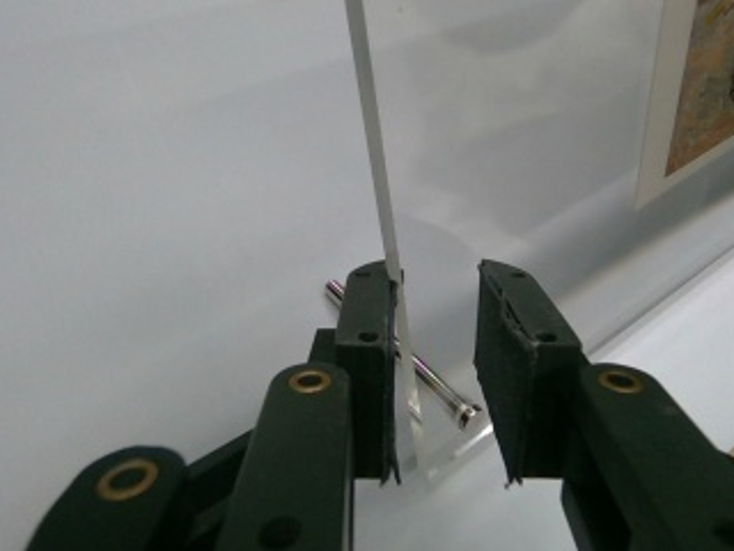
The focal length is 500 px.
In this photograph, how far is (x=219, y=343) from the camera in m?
0.156

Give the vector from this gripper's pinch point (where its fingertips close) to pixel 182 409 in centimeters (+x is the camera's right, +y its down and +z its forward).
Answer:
(-6.7, 3.2, 3.1)

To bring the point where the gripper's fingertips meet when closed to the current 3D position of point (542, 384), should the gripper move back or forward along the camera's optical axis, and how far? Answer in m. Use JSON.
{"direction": "back", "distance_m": 0.037}

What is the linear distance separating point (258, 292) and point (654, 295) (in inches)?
5.74

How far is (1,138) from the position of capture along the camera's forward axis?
0.679 feet

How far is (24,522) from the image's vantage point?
12.4 cm

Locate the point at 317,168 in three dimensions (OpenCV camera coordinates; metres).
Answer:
(-0.020, -0.045, 0.209)

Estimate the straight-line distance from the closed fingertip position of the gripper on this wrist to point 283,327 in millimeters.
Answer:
65

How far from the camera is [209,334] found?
0.519ft

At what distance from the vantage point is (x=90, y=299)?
0.536 ft

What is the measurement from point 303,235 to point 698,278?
153mm

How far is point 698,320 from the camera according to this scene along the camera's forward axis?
0.565ft

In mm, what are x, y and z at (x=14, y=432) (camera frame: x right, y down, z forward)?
(-95, 42, 136)

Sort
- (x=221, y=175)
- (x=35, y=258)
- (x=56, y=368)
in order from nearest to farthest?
(x=56, y=368), (x=35, y=258), (x=221, y=175)

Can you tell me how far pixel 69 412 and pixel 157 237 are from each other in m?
0.066

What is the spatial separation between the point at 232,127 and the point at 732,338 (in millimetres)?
214

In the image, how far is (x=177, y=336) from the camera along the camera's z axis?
0.157m

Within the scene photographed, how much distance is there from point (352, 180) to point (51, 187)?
4.55 inches

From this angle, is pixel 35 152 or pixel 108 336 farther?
pixel 35 152

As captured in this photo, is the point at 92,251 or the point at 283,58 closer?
the point at 92,251

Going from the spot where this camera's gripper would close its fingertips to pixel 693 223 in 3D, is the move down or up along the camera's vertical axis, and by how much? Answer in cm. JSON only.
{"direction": "up", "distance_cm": 2.8}

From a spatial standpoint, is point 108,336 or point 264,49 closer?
point 108,336

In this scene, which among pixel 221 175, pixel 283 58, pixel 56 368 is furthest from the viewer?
pixel 283 58

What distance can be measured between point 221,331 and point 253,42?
17.7cm

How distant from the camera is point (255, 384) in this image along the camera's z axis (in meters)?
0.149

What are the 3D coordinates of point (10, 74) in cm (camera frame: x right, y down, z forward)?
(-16.5, -9.3, 23.3)

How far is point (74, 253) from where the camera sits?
0.571ft
